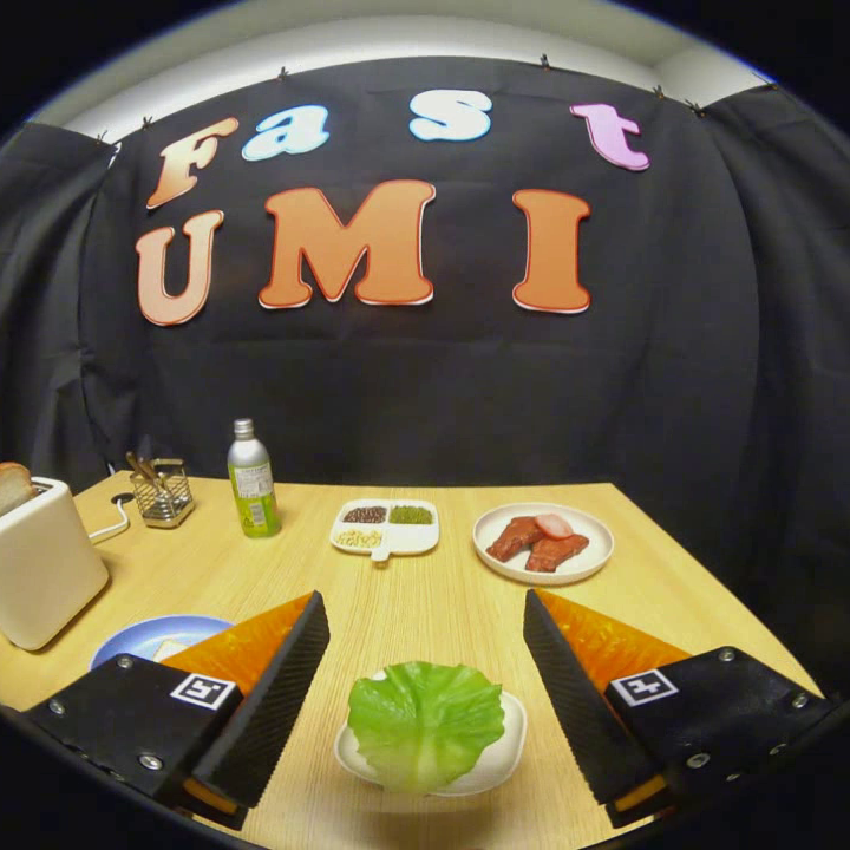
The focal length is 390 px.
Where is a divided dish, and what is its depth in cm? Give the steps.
Location: (384, 527)
Opposite edges: (331, 529), (439, 532)
Apparent span = √((439 − 331)² + (532 − 529)²) = 108 px
Physical span ≈ 16.0 cm
Depth = focal length × physical span ÷ apparent span = 390 × 16.0 ÷ 108 = 57.8 cm
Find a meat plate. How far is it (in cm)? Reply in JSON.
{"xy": [542, 543], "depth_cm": 49.3}
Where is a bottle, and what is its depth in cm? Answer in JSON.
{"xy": [250, 478], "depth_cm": 50.1}
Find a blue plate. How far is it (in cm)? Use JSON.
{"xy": [141, 640], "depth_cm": 25.0}
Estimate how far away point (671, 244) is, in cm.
60.7
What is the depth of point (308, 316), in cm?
72.5
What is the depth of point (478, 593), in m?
0.426
